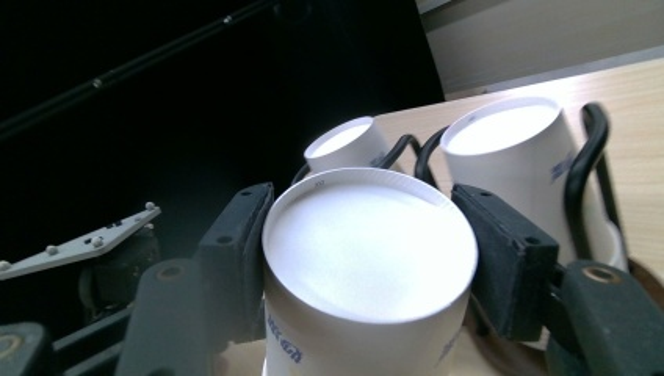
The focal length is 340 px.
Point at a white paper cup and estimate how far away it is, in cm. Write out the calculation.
Location: (370, 246)
Opposite edges: (267, 271), (473, 271)
Size in pixels = 473 - 267 = 206 px
True size: about 4.6 cm
Distance from the camera = focal length * true size / size in pixels = 340 * 4.6 / 206 = 7.6 cm
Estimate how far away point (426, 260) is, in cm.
8.0
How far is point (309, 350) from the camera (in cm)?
7.3
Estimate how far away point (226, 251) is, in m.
0.067
